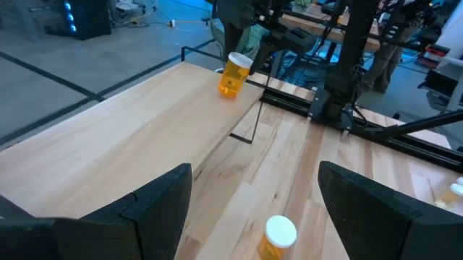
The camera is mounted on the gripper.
Q: Give me the in-plane correction for aiming the gripper at the orange medicine bottle seen at column 280, row 235.
(A) 53mm right; 188mm up (B) 53mm right; 188mm down (C) 53mm left; 188mm up (D) 53mm left; 188mm down
A: (B)
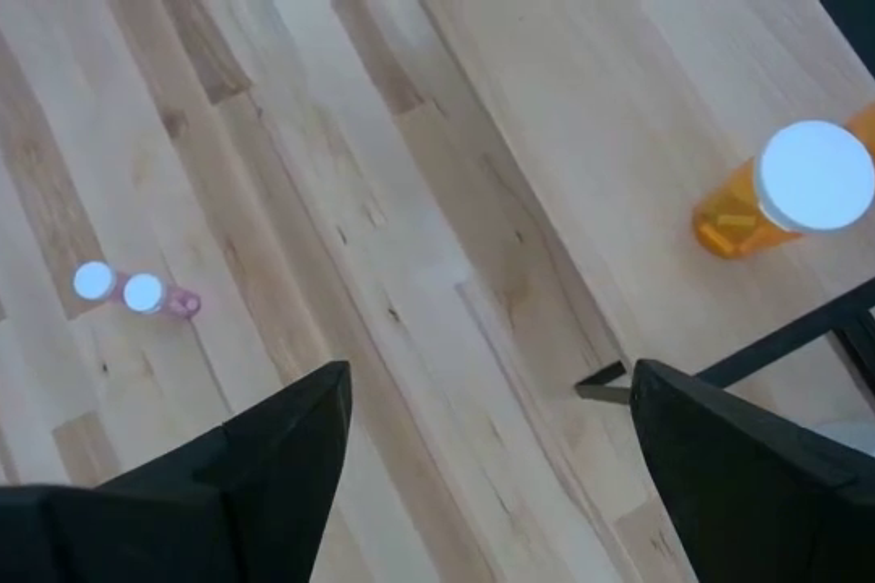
Q: Give me the in-plane correction for aiming the gripper at the white cap seen at column 815, row 167.
(A) 136mm right; 30mm up (B) 136mm left; 30mm up (C) 136mm left; 30mm down (D) 136mm right; 30mm down
A: (A)
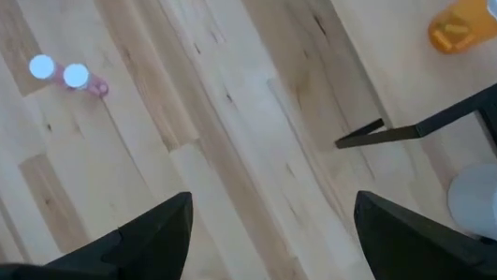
Q: Give me the in-plane correction for aiming the gripper at the white cap seen at column 76, row 75.
(A) 196mm left; 19mm up (B) 196mm right; 19mm up
A: (A)
